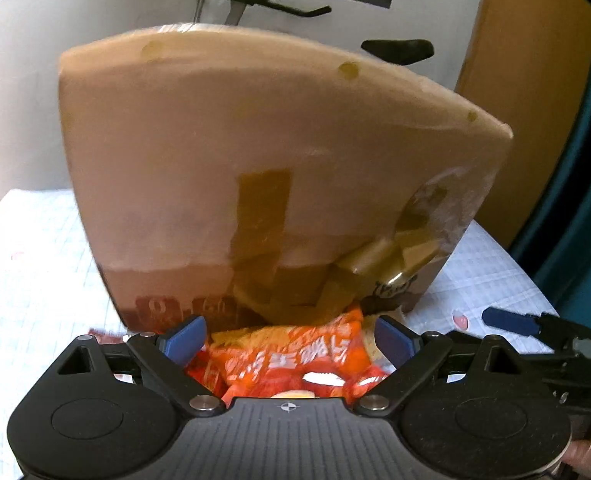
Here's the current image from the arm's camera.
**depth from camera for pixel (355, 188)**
The distance between the lens and pixel (355, 188) is 159mm.

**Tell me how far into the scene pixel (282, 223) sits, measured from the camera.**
Measured from the camera, pixel (282, 223) is 165mm away.

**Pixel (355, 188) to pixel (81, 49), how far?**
The vector from pixel (355, 188) to pixel (81, 49) has a length of 161mm.

